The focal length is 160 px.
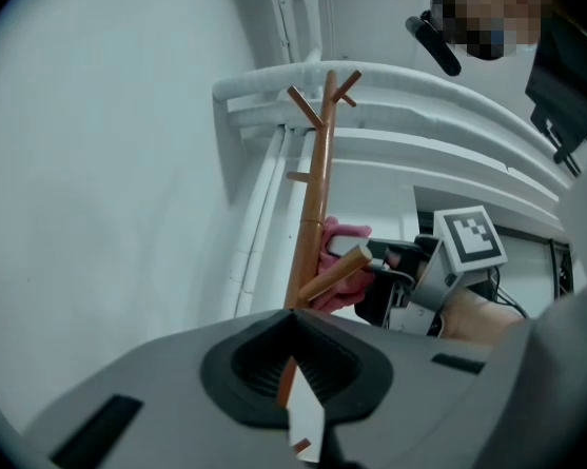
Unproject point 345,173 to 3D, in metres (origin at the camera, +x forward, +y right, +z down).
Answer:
(0.883, 0.306, -0.361)

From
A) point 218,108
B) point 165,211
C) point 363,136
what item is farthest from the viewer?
point 363,136

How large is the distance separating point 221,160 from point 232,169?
0.353 ft

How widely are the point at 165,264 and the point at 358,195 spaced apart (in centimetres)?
97.1

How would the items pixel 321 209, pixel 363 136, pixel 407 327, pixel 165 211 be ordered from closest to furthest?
pixel 407 327 < pixel 321 209 < pixel 165 211 < pixel 363 136

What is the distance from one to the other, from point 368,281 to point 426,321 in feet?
0.248

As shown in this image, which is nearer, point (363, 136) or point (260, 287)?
point (260, 287)

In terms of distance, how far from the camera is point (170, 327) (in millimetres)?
530

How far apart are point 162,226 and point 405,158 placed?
4.340 feet

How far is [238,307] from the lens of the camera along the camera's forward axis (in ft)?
1.724

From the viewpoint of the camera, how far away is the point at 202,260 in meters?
0.740

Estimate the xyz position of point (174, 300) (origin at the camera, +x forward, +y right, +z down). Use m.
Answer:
(0.565, -0.519, 0.293)

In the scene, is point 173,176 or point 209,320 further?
point 209,320

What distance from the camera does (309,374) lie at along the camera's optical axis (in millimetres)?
85

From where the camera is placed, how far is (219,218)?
84.6cm

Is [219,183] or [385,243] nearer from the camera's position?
[385,243]

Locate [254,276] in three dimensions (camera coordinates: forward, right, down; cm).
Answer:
(56.1, -14.3, 15.5)

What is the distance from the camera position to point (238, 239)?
613mm

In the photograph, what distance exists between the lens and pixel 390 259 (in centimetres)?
14.3

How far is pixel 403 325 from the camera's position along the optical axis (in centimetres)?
11.7

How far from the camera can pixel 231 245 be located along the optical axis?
2.700ft

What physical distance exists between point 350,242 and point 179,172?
692 millimetres

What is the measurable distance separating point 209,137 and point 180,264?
2.029ft
